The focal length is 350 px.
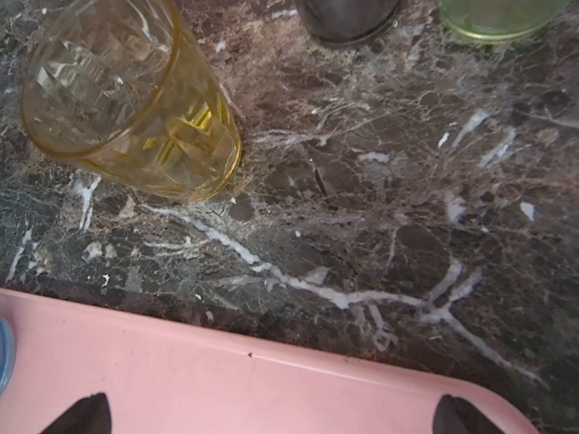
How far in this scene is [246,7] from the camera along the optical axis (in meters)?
0.253

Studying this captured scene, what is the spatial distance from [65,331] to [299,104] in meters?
0.202

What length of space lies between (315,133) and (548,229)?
12.3 centimetres

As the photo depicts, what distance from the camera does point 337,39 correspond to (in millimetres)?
216

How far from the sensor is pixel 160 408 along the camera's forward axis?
0.192 meters

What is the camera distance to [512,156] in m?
0.179

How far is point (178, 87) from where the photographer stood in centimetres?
14.1

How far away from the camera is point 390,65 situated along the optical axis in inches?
8.28

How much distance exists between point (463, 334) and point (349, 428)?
0.066 m

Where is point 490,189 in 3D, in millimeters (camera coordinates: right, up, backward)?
(97, 13, -178)

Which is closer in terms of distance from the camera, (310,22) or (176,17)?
(176,17)

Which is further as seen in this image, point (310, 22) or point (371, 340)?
point (310, 22)

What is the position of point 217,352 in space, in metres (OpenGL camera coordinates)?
(-0.040, -0.069, -0.191)

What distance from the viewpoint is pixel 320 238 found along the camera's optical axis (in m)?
0.195

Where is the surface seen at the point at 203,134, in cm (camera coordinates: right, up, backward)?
(-4.2, 3.8, -17.2)

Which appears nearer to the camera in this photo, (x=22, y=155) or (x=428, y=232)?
(x=428, y=232)

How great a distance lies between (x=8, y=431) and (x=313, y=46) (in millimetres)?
301

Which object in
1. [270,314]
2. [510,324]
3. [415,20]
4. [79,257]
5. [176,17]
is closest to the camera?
[176,17]

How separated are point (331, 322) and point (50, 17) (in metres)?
0.362

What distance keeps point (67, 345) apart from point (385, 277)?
199 millimetres

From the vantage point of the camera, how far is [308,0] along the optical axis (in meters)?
0.190

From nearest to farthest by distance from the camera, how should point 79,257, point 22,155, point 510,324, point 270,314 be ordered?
point 510,324 < point 270,314 < point 79,257 < point 22,155

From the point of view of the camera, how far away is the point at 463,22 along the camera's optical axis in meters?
0.189
